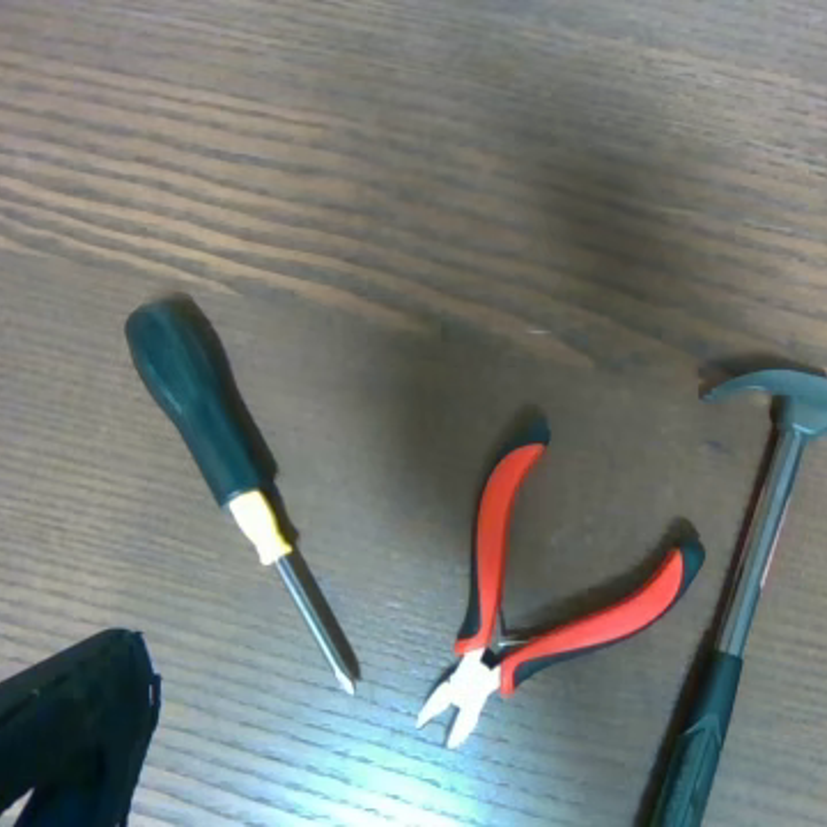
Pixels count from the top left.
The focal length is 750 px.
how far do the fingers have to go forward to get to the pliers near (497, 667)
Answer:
around 11.2 cm
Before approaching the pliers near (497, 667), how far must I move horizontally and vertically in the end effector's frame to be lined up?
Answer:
left: 0.6 cm and down: 11.0 cm
